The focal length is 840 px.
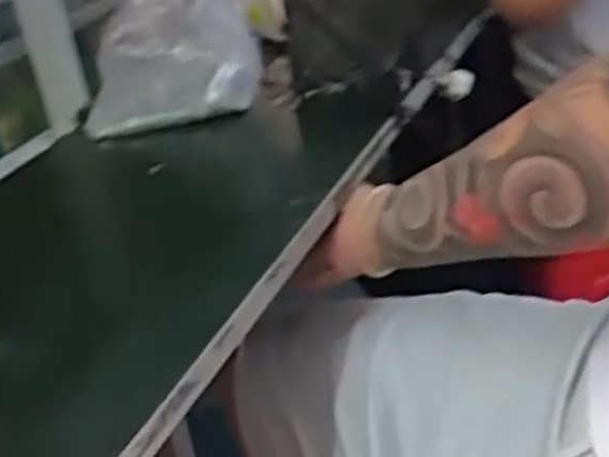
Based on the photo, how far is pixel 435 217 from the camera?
0.545 metres

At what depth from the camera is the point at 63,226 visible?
0.732 meters

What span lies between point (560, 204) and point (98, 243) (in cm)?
42.6

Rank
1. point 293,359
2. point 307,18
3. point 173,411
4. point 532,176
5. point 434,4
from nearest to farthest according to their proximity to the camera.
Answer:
point 173,411
point 532,176
point 293,359
point 307,18
point 434,4

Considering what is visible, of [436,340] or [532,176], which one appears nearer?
[532,176]

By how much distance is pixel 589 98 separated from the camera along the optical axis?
0.447 metres

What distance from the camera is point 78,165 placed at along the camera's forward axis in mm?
756

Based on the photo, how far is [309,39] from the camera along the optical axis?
849mm

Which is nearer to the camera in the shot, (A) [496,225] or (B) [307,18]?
(A) [496,225]

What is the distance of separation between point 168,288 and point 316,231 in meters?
0.233

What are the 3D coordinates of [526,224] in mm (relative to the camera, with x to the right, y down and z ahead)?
(124, -2, 486)

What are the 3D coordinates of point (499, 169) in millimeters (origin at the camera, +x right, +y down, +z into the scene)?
(110, -33, 492)

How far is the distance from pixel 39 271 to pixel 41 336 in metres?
0.058

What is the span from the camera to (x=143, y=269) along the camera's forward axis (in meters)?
0.765

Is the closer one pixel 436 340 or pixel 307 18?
pixel 436 340

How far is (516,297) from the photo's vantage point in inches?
24.08

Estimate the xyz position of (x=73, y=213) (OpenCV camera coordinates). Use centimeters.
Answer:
(-20.4, -1.3, 73.5)

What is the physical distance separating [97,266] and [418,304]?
0.951ft

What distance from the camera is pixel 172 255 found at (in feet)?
2.538

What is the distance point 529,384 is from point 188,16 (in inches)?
20.15

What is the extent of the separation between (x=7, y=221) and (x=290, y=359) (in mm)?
270

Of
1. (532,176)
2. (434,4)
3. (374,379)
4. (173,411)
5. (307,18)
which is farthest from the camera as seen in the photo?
(434,4)

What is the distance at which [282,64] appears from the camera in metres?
0.982
